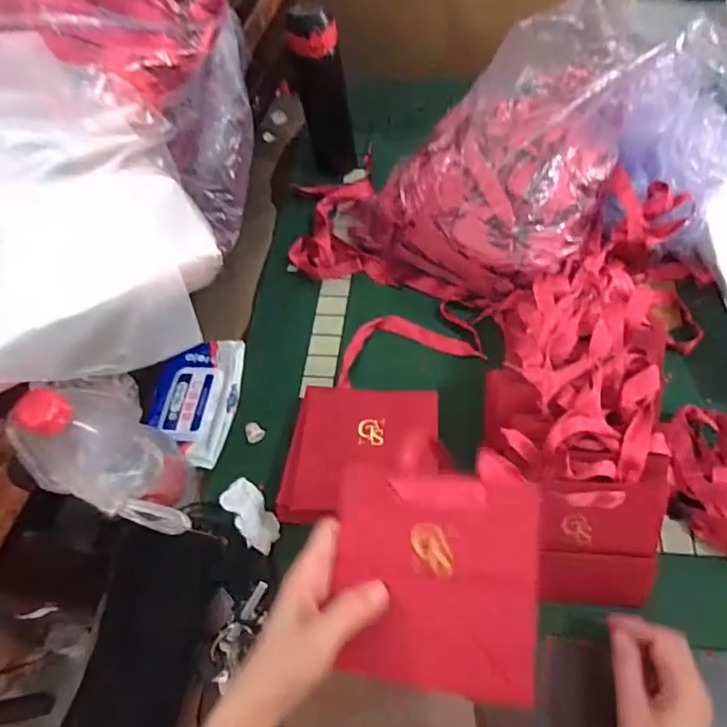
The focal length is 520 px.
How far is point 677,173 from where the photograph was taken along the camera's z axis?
581 millimetres

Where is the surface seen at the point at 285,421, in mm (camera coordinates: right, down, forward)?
(-90, 69, 609)

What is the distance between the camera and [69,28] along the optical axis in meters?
0.409

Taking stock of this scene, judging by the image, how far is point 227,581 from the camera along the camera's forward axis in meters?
0.511

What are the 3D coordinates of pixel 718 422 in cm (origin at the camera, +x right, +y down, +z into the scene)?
(36.5, 6.1, 50.8)

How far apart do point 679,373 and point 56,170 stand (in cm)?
63.0

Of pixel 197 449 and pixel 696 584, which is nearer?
pixel 696 584

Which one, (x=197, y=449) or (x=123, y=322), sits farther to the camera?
(x=197, y=449)

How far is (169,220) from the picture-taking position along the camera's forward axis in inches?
17.97

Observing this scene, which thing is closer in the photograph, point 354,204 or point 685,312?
point 685,312

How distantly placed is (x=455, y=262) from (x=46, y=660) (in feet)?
3.163

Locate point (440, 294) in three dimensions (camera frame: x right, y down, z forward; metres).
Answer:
(0.100, -0.087, 0.673)

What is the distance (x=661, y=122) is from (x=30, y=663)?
121.9cm

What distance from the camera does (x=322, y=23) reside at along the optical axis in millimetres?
662

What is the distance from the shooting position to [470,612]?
33.0 centimetres

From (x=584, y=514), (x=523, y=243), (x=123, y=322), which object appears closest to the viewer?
(x=123, y=322)

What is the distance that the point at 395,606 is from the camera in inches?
13.30

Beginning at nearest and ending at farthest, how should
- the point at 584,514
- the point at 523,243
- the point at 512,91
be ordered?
1. the point at 584,514
2. the point at 523,243
3. the point at 512,91

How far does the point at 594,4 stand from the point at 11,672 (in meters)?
1.373

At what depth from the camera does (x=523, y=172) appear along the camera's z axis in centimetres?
57.8

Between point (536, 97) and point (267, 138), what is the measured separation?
0.437 m

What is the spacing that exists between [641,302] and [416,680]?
395mm

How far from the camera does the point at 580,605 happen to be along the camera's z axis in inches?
17.65
